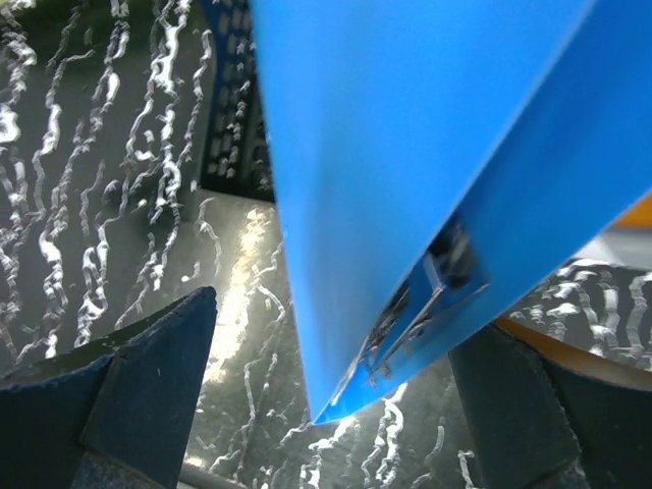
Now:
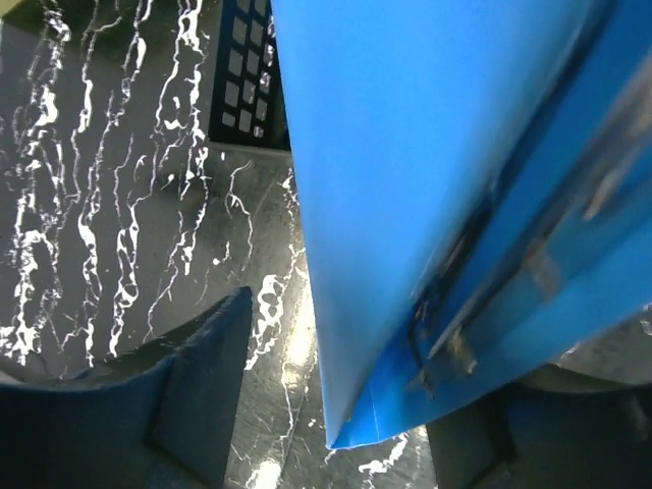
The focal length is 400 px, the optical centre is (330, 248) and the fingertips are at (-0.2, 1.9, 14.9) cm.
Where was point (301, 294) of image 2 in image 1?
[264, 307]
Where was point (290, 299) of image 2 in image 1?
[255, 311]
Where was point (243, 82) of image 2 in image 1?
[224, 135]
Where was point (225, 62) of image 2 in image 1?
[213, 124]
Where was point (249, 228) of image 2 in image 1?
[216, 251]
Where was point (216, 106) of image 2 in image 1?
[205, 160]
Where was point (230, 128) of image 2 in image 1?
[211, 174]
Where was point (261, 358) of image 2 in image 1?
[227, 360]
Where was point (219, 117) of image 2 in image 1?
[206, 167]
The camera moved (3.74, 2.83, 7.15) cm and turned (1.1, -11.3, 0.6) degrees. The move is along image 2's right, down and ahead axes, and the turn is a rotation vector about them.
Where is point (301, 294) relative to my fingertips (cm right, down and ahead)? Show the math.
In image 1: (264, 307)
Lens distortion: small
Without the rotation = (264, 307) rotated by (-1.1, 11.3, -0.6) degrees = (344, 314)
Shift in x = 344 - 301 = 43 px
Pixels from centre = 344 - 330 = 14 px
Depth = (focal length · move right - pixels from centre · move ahead) / shift = (400 · 3.74 - 14 · 7.15) / 43 = (1496 - 100.1) / 43 = 1395.9 / 43 = 32.5 cm
Right of the camera = (x - centre x) · depth / focal length = (301 - 330) · 32.5 / 400 = -2.4 cm
Down from the camera = (y - centre y) · depth / focal length = (294 - 248) · 32.5 / 400 = 3.7 cm
Offset = (right, down, depth) - fingertips = (-2.4, 3.7, 32.5) - (-0.2, 1.9, 14.9) = (-2.2, 1.8, 17.6) cm
Between the fingers? no
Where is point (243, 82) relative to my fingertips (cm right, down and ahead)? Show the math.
In image 1: (224, 135)
Lens distortion: small
Without the rotation = (224, 135) rotated by (-1.1, 11.3, -0.6) degrees = (304, 147)
Shift in y = 147 - 82 = 65 px
Pixels from centre = 147 - 248 = -101 px
Depth = (focal length · move down - pixels from centre · move ahead) / shift = (400 · 2.83 - (-101) · 7.15) / 65 = (1132 - (-722.15)) / 65 = 1854.15 / 65 = 28.5 cm
Right of the camera ≈ -6.2 cm
Down from the camera ≈ -12.0 cm
Offset = (right, down, depth) - fingertips = (-6.2, -12.0, 28.5) - (-0.2, 1.9, 14.9) = (-6.0, -13.9, 13.6) cm
Between the fingers? no
